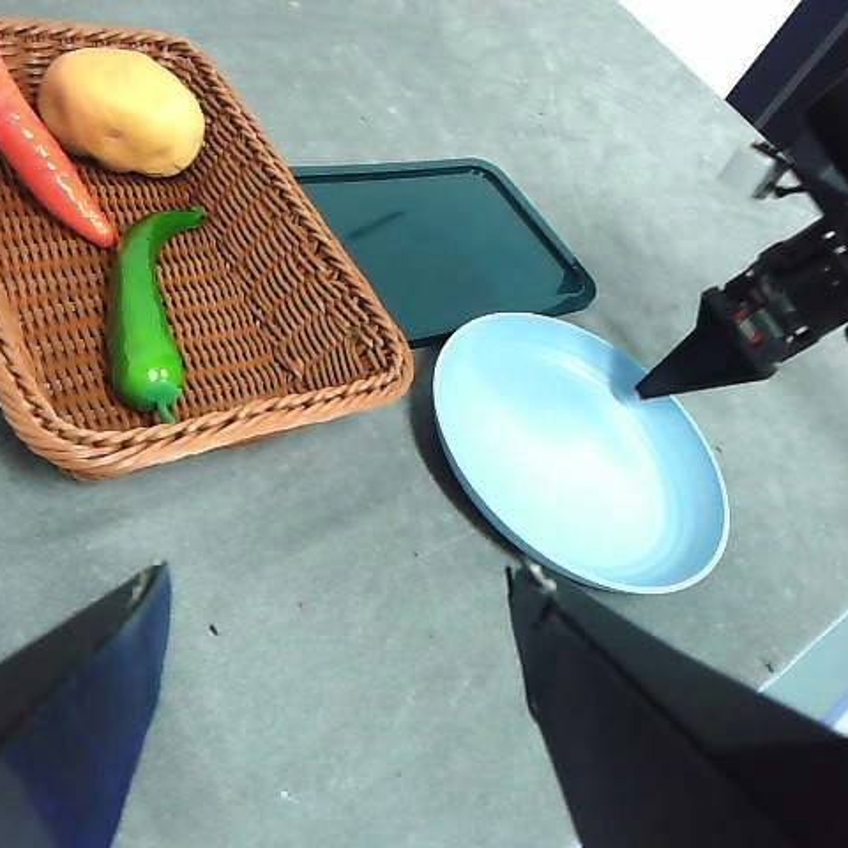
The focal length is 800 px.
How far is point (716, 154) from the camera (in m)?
0.88
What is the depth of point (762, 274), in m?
0.44
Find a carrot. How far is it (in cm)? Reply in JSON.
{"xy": [13, 119], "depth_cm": 40.3}
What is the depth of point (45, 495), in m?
0.35
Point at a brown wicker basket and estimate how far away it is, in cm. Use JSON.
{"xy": [297, 400], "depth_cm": 35.1}
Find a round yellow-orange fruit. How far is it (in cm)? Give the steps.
Location: (124, 108)
Opposite edges: (104, 167), (142, 53)
Apparent size = sqrt((142 - 104)**2 + (167 - 53)**2) = 120 px
Actual size ~ 6.5 cm
Depth = focal length * actual size / apparent size = 800 * 6.5 / 120 = 43.3 cm
